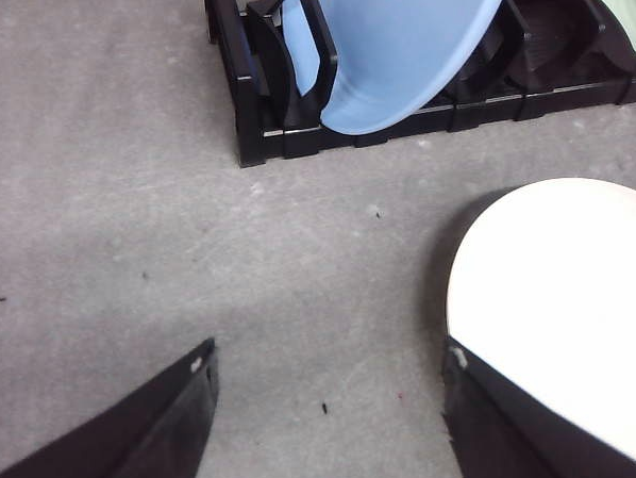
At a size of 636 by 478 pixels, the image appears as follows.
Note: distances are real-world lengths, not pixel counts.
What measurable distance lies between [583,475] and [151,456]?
7.0cm

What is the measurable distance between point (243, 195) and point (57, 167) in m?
0.112

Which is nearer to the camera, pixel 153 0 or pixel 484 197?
pixel 484 197

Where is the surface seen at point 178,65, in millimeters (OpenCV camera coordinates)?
(-99, -123, 346)

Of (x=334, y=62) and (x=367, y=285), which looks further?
(x=367, y=285)

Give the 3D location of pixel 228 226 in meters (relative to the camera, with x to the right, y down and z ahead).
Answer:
(-0.055, -0.008, 0.300)

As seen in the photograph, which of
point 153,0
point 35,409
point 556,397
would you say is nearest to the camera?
point 35,409

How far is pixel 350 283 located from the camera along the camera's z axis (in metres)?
0.294

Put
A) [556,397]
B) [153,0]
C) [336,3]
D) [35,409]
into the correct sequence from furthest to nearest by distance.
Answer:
[153,0]
[336,3]
[556,397]
[35,409]

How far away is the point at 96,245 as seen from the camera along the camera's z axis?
28.4cm

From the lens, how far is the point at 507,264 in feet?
1.018

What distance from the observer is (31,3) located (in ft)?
1.159

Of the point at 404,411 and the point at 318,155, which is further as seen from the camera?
the point at 318,155

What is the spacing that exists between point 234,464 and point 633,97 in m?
0.391

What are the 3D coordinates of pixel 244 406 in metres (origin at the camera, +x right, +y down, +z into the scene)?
(-0.039, 0.089, 0.258)

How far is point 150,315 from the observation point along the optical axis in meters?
0.271

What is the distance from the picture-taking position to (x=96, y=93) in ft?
1.075

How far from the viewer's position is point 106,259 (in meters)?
0.282

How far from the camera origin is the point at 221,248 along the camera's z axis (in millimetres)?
293

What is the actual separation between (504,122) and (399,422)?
23.3 cm

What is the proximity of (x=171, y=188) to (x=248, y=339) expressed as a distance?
0.351ft

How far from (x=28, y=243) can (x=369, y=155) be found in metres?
0.216

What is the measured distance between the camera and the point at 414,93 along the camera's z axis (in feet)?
0.800
